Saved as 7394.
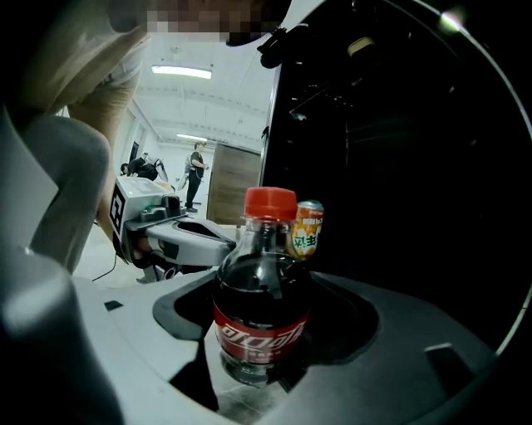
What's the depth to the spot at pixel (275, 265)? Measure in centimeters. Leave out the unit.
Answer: 8.8
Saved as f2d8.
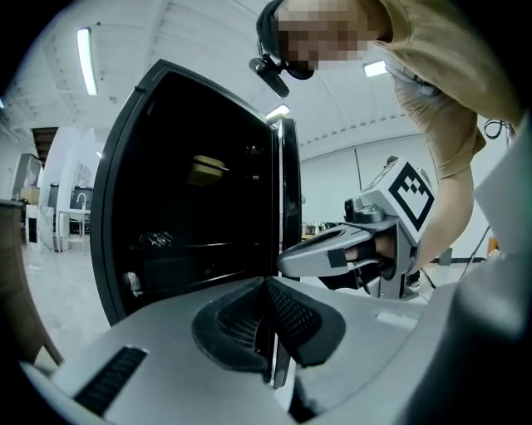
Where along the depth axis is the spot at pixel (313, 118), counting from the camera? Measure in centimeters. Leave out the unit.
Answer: 219.7
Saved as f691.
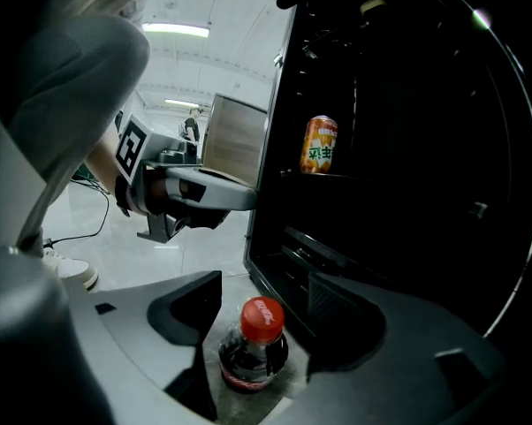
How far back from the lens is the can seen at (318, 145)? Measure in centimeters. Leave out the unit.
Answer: 21.2
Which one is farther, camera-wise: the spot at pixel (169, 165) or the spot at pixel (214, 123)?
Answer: spot at pixel (214, 123)
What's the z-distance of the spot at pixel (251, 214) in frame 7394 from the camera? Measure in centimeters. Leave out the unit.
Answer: 9.5
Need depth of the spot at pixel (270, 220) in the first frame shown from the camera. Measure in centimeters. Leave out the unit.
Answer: 9.2
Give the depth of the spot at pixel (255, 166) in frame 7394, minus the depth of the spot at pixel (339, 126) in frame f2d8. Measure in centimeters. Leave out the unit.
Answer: -144.6
